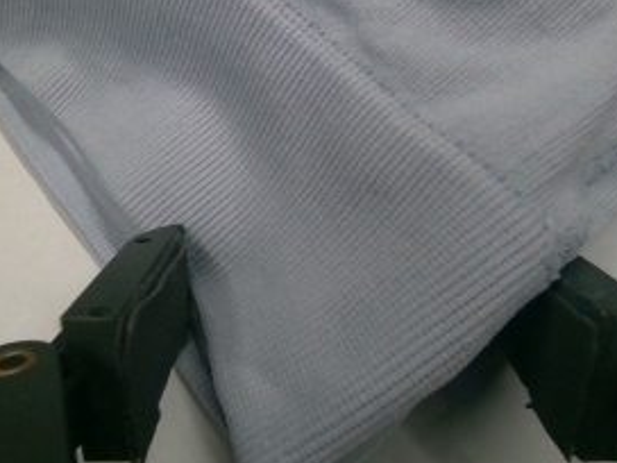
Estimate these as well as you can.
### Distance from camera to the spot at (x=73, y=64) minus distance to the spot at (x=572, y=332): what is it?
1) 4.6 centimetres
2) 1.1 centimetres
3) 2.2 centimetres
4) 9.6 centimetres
1) 4.6 centimetres

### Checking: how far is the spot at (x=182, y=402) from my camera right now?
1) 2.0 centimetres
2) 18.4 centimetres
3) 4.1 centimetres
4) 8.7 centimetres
4) 8.7 centimetres

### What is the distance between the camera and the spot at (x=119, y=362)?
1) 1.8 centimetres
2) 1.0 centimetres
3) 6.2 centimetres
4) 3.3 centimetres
3) 6.2 centimetres

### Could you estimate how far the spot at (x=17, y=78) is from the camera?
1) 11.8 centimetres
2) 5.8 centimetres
1) 11.8 centimetres

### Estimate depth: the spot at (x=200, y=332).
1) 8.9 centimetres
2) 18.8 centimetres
1) 8.9 centimetres

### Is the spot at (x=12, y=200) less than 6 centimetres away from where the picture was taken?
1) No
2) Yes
1) No

